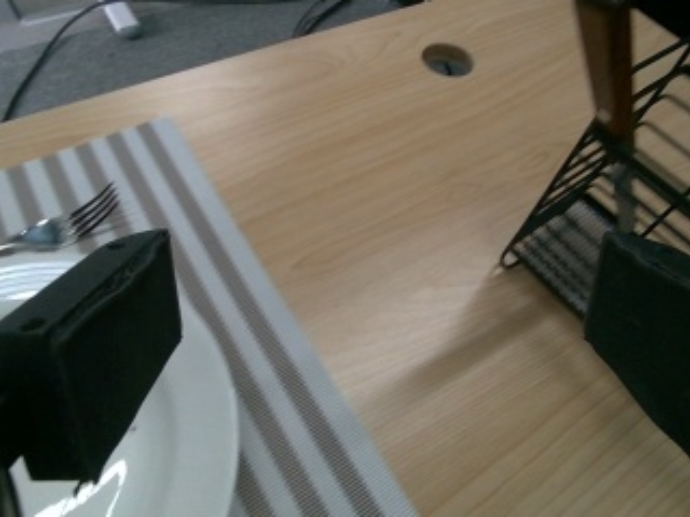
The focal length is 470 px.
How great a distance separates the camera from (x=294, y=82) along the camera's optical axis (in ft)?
1.31

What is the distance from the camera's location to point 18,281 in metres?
0.25

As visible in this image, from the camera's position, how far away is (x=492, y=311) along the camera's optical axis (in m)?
0.30

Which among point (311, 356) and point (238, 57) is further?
point (238, 57)

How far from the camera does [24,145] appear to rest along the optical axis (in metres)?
0.34

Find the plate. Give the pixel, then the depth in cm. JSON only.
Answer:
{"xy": [180, 453], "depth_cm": 21.5}

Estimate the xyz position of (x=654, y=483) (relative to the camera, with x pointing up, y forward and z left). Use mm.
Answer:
(-122, 248, -168)

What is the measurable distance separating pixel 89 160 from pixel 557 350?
0.34m

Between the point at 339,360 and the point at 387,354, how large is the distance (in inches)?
1.12

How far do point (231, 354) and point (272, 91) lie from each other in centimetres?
22.9

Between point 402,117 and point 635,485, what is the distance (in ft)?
0.98

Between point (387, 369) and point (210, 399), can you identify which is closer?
point (210, 399)

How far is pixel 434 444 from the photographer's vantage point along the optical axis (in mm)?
252

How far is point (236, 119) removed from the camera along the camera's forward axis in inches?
14.58

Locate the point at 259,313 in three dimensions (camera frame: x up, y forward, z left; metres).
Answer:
(-0.033, 0.284, 0.051)

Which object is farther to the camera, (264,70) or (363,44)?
(363,44)

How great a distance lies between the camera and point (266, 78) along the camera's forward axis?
0.40 meters

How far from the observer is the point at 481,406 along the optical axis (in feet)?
0.87

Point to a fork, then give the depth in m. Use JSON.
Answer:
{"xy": [59, 227], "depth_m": 0.300}
